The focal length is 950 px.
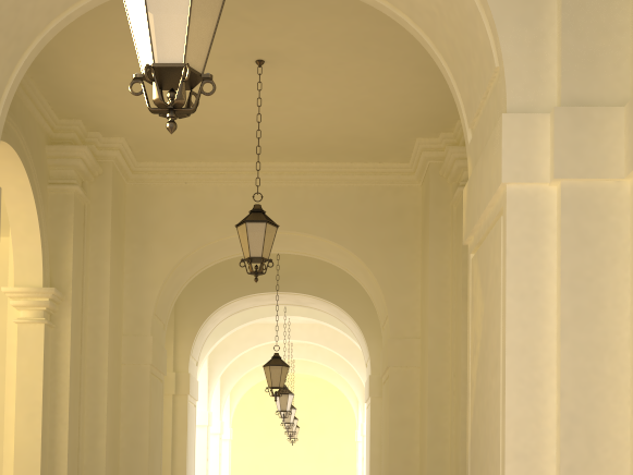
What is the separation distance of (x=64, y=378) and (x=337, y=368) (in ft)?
64.9

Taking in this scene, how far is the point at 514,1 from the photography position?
632cm

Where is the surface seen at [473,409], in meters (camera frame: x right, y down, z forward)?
(1.13, 1.21, 6.78)

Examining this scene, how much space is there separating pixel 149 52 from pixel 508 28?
105 inches

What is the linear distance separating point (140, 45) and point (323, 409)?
36.8m

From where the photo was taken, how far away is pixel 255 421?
40244 millimetres

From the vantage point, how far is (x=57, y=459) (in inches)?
477

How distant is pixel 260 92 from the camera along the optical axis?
1238cm

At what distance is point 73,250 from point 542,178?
8.29 metres

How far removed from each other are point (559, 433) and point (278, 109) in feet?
26.5

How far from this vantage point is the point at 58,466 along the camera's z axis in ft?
39.7

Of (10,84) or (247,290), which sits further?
(247,290)

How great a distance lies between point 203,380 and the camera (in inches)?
1083

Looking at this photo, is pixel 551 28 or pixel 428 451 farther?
pixel 428 451

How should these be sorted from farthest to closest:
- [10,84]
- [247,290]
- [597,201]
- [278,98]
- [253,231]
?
1. [247,290]
2. [278,98]
3. [253,231]
4. [10,84]
5. [597,201]

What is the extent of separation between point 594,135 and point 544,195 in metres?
0.43

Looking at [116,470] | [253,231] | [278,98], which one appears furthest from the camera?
[116,470]

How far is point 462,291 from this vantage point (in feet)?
41.8

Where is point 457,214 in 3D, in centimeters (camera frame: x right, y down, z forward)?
(191, -29, 1348)

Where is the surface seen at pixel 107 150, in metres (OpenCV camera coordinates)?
(-2.95, -1.19, 13.89)

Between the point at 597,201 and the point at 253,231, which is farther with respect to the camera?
the point at 253,231

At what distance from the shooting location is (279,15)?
1057 centimetres

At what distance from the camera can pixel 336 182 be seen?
1490cm
